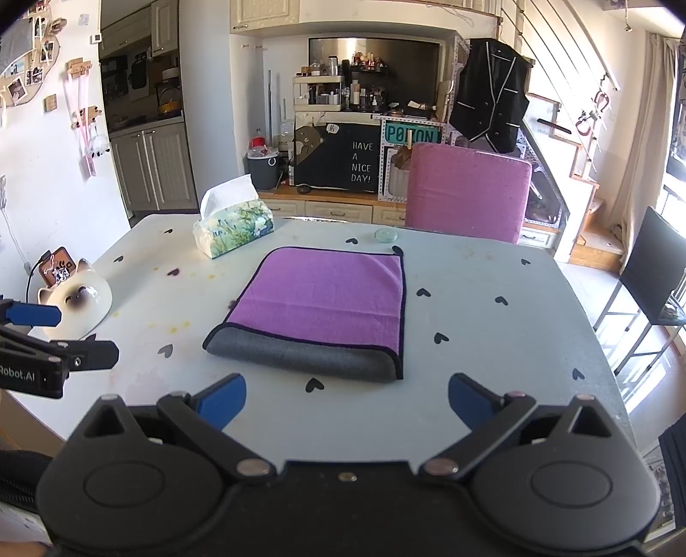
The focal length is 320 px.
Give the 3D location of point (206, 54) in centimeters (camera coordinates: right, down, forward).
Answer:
(-97.7, -165.3, 153.8)

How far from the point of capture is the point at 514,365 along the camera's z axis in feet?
1.486

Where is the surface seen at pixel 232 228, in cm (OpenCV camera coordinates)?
(-25.7, -15.1, 65.8)

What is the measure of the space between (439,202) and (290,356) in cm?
160.7

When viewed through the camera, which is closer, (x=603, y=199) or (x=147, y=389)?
(x=147, y=389)

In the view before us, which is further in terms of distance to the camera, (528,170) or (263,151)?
(263,151)

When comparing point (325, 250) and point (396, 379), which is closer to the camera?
point (396, 379)

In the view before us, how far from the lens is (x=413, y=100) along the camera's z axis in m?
2.004

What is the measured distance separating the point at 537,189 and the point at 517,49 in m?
0.982

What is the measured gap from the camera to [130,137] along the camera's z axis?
77.91 inches

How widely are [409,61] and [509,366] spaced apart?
7.580ft

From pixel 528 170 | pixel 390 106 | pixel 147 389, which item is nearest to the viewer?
pixel 147 389

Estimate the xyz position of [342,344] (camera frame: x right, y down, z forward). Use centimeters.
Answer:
(-1.0, 7.2, 47.3)

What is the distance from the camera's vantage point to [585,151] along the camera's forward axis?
1572 millimetres

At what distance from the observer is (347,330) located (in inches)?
19.83

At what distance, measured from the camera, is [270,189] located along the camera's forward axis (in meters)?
2.276

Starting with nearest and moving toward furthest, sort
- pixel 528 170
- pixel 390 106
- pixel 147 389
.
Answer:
pixel 147 389, pixel 528 170, pixel 390 106

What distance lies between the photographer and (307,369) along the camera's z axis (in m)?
0.443

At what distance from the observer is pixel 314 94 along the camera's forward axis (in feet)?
5.993

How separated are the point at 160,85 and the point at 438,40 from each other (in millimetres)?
2142

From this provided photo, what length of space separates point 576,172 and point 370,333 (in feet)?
7.125

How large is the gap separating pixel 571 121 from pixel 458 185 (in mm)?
988

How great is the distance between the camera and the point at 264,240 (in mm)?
723
